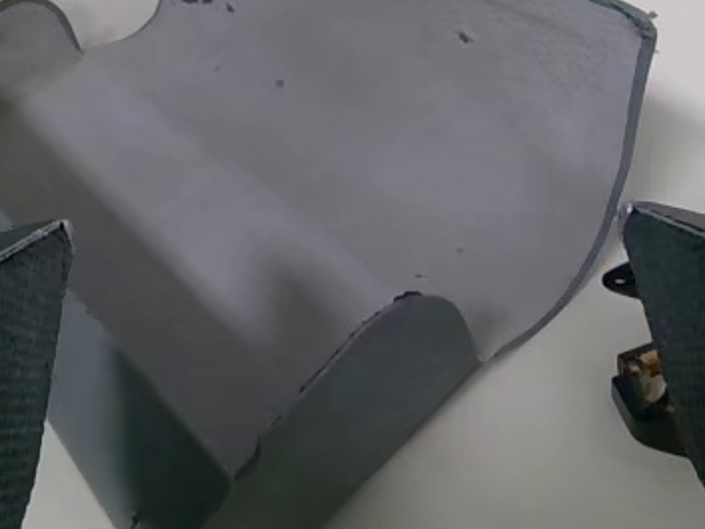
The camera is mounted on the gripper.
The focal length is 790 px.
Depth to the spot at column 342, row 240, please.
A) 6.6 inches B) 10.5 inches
A) 6.6 inches
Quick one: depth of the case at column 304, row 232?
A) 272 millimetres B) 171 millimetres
B) 171 millimetres
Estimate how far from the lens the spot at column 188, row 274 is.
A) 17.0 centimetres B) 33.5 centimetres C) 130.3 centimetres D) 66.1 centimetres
A) 17.0 centimetres
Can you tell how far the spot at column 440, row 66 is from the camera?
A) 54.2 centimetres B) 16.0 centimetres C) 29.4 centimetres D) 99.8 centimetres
B) 16.0 centimetres
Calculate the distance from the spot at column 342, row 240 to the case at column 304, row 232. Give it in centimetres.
0.9 centimetres
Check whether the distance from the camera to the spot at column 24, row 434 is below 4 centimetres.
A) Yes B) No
B) No
